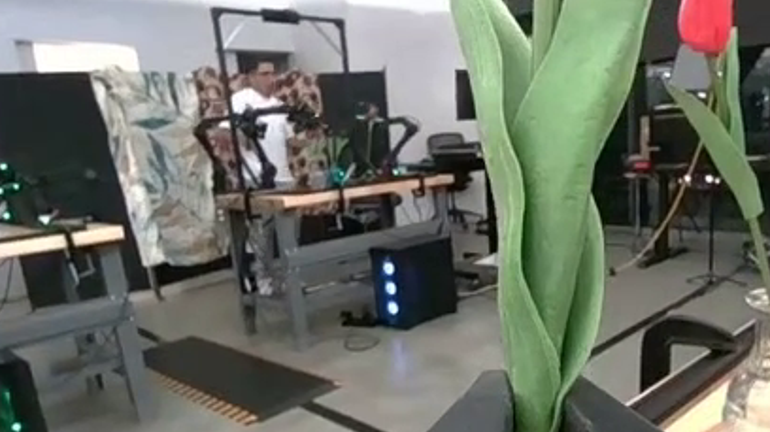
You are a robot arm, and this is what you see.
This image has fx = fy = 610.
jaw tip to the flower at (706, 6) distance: 11.6 in
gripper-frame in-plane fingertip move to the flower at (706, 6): 4.4 in to the right / 3.5 in up
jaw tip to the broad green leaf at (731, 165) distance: 11.8 in
